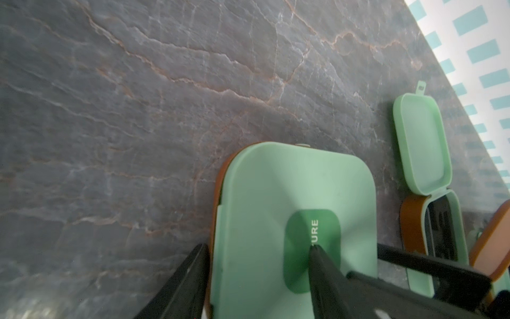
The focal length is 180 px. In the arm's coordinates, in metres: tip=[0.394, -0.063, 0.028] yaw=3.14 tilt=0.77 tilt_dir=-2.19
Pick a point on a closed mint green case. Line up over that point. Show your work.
Closed mint green case: at (275, 187)
Going straight down, the gripper lands at: (257, 255)
Gap right in the picture ≈ 0.005 m
Gap up in the picture ≈ 0.033 m
Picture right, in the arm's axes = (cos(yaw), sin(yaw)) = (cos(3.14), sin(3.14)) = (-1.000, 0.002)
Picture up, in the arm's axes = (-sin(yaw), cos(yaw)) = (-0.002, -1.000)
Move = gap right * picture right + gap up * picture up = 0.005 * (-1.000, 0.002) + 0.033 * (-0.002, -1.000) = (-0.005, -0.033) m
New position = tip + move = (0.394, -0.063) + (-0.005, -0.033) = (0.389, -0.096) m
Length of the move = sqrt((-0.005)^2 + (-0.033)^2) = 0.033 m
Lined up before moving (within 0.02 m)? 0.033 >= 0.02, so no
